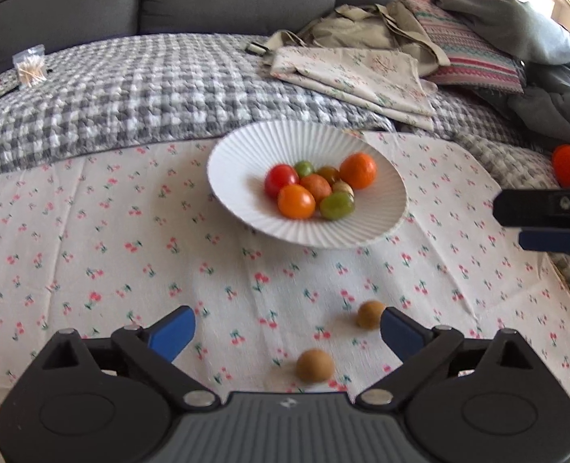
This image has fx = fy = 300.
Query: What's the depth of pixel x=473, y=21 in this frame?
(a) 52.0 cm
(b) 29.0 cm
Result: a
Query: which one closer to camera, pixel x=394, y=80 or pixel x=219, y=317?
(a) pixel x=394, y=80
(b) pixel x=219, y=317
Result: b
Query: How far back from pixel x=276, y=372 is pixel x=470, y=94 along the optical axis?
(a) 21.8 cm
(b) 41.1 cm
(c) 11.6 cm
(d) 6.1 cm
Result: b
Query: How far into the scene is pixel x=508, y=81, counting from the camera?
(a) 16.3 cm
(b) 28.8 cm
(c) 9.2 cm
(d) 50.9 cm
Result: d
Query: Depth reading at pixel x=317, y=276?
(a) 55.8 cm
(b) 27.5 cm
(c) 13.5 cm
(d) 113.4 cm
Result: b
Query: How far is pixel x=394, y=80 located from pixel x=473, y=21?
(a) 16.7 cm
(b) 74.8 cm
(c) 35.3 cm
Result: c
